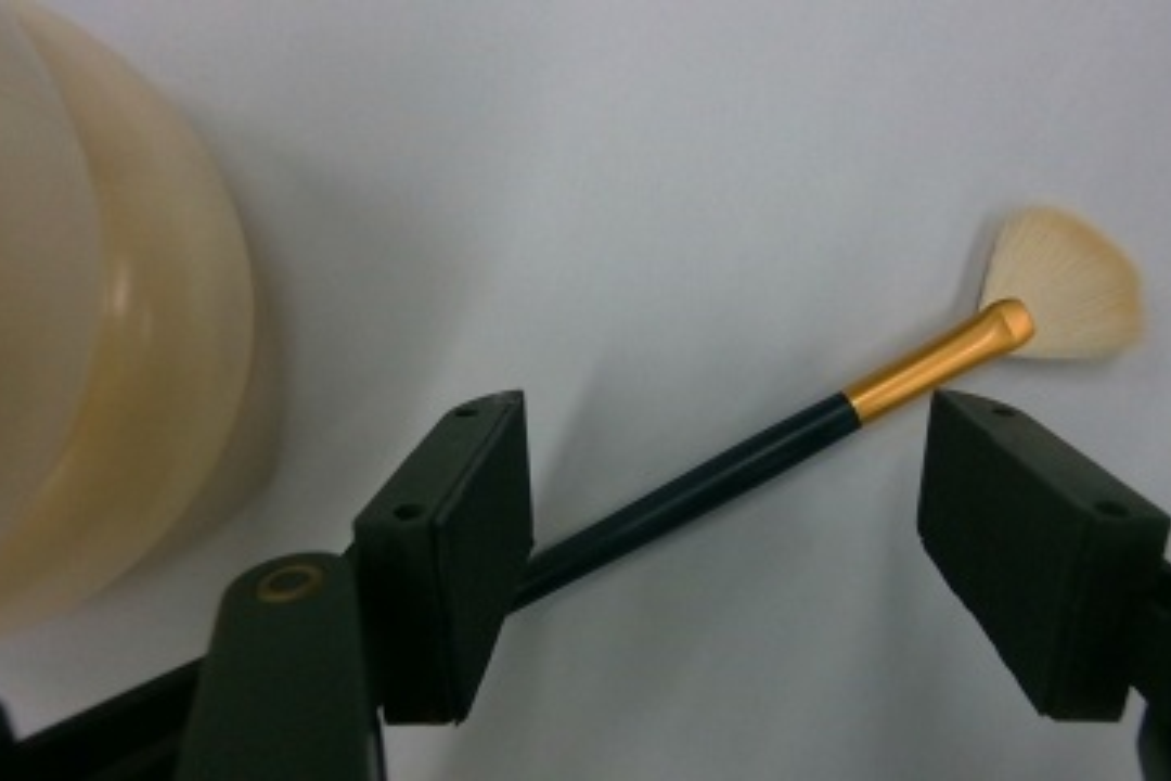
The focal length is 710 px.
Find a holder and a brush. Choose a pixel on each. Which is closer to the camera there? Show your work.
Holder: pixel (108, 356), depth ≈ 8.9 cm
Brush: pixel (749, 466), depth ≈ 12.5 cm
Comparison: 8.9 < 12.5
Closer to the camera: holder
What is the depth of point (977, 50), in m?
0.13
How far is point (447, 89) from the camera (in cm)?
13.0
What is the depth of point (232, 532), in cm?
12.5
